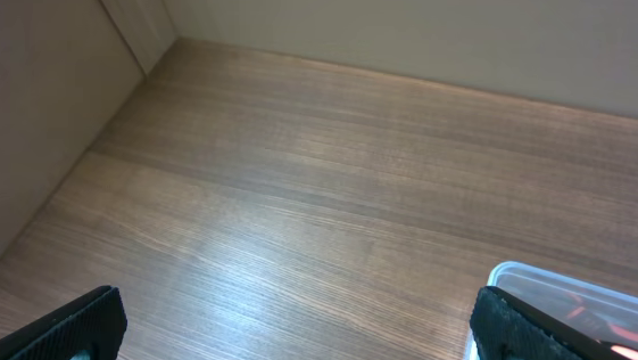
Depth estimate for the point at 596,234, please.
about 42.9 cm

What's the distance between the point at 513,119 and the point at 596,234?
about 17.7 cm

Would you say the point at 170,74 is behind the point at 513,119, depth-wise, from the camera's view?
yes

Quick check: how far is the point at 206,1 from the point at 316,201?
about 38.2 cm

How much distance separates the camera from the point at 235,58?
about 63.9 cm

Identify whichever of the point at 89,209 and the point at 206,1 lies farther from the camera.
the point at 206,1

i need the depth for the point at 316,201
about 48.1 cm

